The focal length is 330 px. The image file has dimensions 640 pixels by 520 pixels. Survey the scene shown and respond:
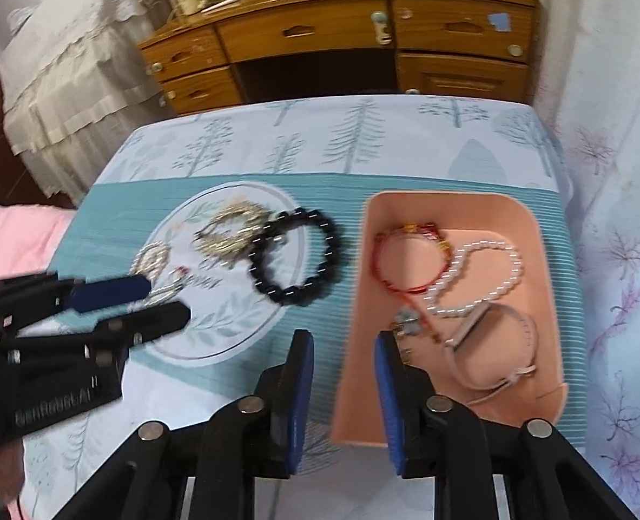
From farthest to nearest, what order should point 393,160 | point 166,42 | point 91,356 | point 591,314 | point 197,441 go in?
point 166,42 → point 591,314 → point 393,160 → point 91,356 → point 197,441

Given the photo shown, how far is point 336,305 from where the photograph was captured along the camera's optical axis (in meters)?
0.257

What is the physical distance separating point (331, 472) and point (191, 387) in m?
0.133

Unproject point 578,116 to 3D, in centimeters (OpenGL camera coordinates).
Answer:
(43.6, 25.0, -39.8)

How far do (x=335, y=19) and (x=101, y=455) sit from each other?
93.9 cm

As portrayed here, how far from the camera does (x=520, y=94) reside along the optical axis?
673mm

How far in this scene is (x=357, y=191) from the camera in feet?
1.034

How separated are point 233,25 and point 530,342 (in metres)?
0.994

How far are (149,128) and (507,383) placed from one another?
0.650 m

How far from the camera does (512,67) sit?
621 millimetres

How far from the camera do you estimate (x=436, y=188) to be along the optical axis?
0.971ft

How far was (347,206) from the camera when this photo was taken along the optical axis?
30.8 centimetres

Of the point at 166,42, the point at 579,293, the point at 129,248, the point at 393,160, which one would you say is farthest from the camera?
the point at 166,42

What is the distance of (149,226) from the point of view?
36.7cm

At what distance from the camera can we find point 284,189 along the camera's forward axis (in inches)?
13.41

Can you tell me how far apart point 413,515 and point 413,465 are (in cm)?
15.7

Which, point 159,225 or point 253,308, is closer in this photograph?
point 253,308

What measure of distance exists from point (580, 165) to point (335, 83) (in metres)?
0.675

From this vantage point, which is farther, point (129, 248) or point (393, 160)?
point (129, 248)

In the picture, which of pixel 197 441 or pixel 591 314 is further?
pixel 591 314

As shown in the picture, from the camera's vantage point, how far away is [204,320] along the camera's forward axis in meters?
0.279

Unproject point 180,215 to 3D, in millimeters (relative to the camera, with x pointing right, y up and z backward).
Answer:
(-163, 52, -361)

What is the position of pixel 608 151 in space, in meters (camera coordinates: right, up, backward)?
(0.502, 0.193, -0.391)
